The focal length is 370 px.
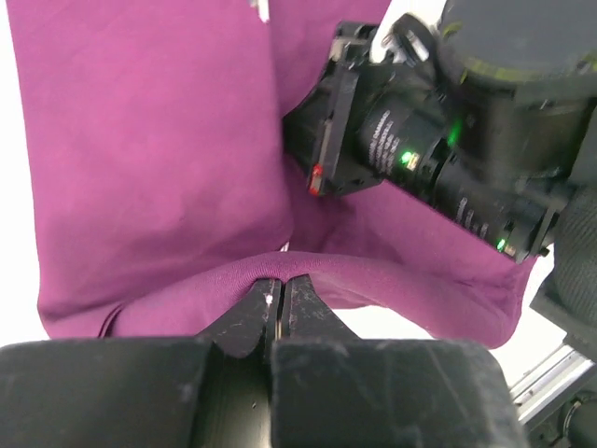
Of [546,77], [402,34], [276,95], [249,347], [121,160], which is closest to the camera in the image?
[249,347]

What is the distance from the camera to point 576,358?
396mm

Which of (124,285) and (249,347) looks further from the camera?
(124,285)

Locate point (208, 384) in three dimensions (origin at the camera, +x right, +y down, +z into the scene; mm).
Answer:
(-10, 17, 39)

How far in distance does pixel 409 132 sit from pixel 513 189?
6.2 cm

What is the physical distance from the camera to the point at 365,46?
7.04 inches

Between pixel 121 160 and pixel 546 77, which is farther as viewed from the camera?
pixel 121 160

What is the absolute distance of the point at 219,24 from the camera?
24.6 centimetres

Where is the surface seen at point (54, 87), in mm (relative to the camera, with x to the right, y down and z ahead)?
(-156, -90, 229)

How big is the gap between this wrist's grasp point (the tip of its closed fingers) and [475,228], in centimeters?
9.0

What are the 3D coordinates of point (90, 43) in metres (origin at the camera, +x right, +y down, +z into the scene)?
(-0.135, -0.120, 0.233)

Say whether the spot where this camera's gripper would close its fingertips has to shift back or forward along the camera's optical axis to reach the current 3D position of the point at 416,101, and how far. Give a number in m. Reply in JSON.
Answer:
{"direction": "forward", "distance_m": 0.035}

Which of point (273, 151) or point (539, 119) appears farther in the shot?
point (273, 151)

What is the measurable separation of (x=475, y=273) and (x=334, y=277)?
0.208m

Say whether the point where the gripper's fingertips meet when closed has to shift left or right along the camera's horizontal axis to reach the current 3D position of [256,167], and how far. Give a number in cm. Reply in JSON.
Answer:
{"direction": "left", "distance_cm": 2.5}

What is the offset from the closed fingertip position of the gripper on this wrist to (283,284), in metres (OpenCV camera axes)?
(0.000, 0.001, -0.033)

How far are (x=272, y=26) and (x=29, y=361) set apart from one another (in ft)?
1.014

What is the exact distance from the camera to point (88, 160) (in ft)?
0.762

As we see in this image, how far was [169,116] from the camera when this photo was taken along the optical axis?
0.243 meters

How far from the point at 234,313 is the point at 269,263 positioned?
44 mm

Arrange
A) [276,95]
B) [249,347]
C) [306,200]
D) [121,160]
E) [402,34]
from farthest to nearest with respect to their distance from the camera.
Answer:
[306,200], [276,95], [121,160], [402,34], [249,347]

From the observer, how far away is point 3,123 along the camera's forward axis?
0.257 m

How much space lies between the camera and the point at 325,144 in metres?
0.215

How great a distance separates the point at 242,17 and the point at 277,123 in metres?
0.074

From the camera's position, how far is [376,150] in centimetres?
19.7

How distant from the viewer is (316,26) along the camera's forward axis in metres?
0.301
